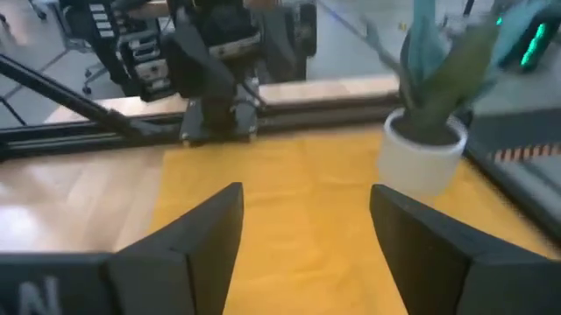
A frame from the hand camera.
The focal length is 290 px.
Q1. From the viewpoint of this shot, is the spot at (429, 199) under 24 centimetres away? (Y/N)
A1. N

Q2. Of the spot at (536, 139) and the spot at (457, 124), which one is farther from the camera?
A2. the spot at (536, 139)

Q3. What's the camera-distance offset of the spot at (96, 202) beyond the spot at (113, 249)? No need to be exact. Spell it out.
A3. six centimetres

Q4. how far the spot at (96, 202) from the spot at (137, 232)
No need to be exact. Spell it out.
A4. nine centimetres

